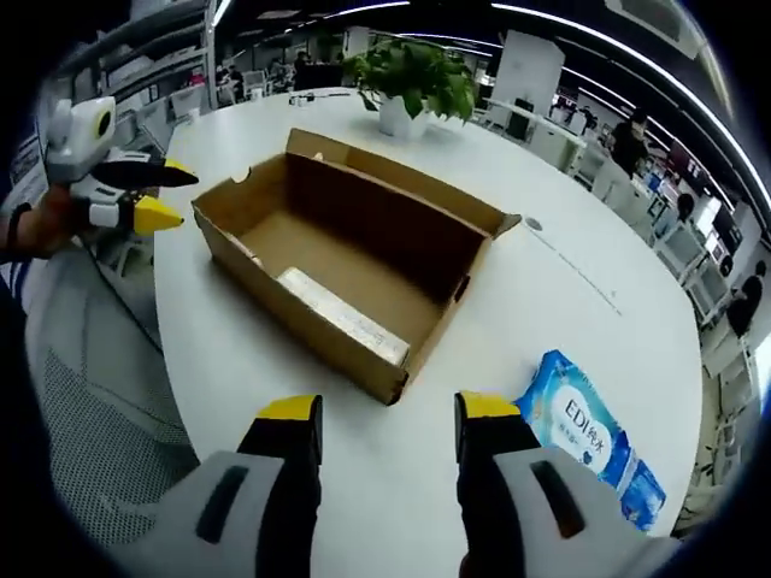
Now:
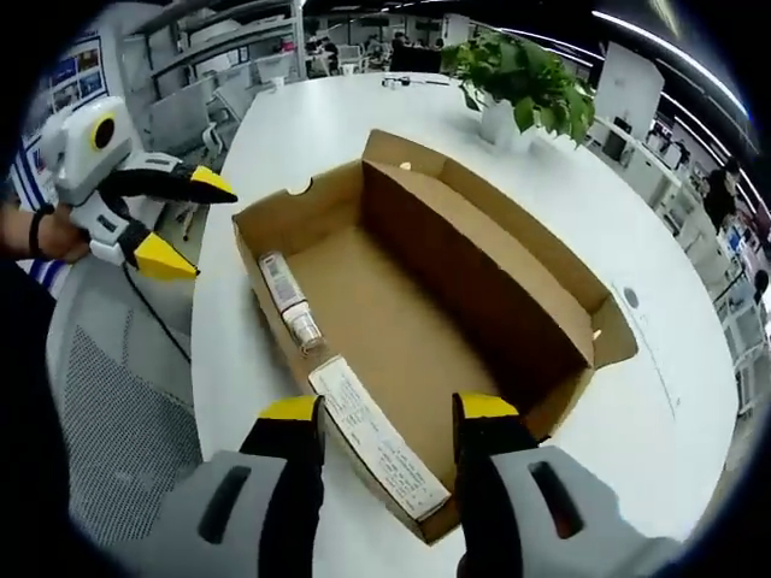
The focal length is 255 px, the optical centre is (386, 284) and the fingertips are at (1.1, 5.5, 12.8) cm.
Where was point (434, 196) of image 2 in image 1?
[346, 169]
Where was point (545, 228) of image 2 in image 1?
[437, 180]
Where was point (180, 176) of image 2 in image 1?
[156, 164]
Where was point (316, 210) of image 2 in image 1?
[255, 193]
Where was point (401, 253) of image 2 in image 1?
[325, 220]
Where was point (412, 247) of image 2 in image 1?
[333, 209]
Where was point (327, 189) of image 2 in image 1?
[262, 176]
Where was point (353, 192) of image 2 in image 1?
[282, 177]
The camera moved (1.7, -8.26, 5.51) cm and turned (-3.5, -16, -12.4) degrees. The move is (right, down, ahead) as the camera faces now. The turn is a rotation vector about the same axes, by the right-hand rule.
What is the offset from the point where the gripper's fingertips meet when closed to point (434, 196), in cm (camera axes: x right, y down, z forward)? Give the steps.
Match in image 1: (346, 169)
Lens distortion: too large to triangulate
Depth ≈ 24.5 cm
Right of the camera ≈ 4.9 cm
Down from the camera ≈ -9.0 cm
Offset = (right, down, depth) - fingertips = (4.9, -9.0, 24.5) - (1.1, 5.5, 12.8) = (3.8, -14.5, 11.7) cm
Is that point where the fingertips would close? no
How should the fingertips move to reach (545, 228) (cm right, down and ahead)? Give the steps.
Match in image 1: (437, 180)
Lens distortion: noticeable, but triangulation still works here
With the camera's turn undone = (437, 180) rotated by (3.5, 16, 12.4) degrees = (547, 172)
Disparity in y = 172 - 228 = -56 px
Pixels from centre = 172 - 284 = -112 px
Depth = (focal length · move down - pixels from centre · move ahead) / disparity = (255 · (-8.26) - (-112) · 5.51) / (-56) = (-2106.3 - (-617.12)) / (-56) = -1489.18 / (-56) = 26.6 cm
Right of the camera ≈ 19.7 cm
Down from the camera ≈ -7.0 cm
Offset = (right, down, depth) - fingertips = (19.7, -7.0, 26.6) - (1.1, 5.5, 12.8) = (18.6, -12.5, 13.8) cm
Is that point where the fingertips would close? no
